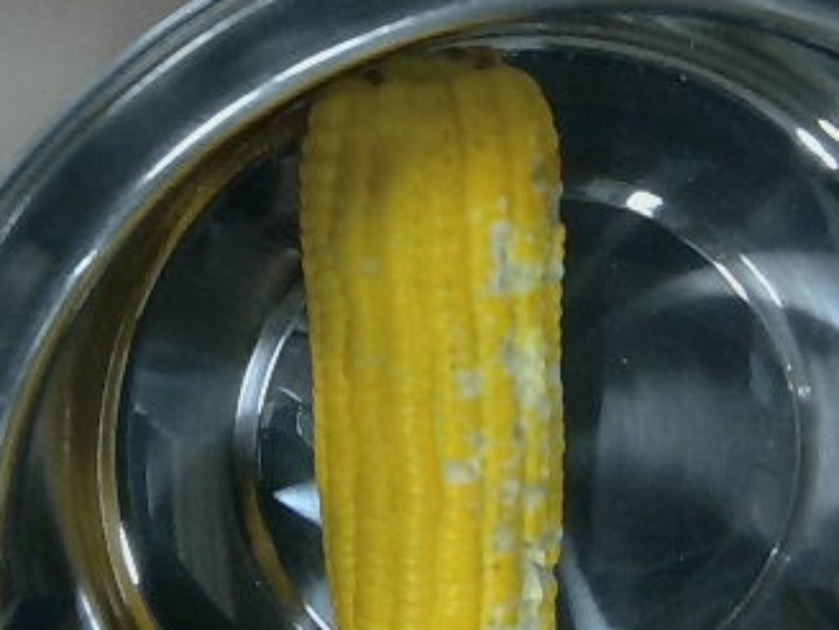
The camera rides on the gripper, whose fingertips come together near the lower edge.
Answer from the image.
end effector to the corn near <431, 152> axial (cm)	5.9
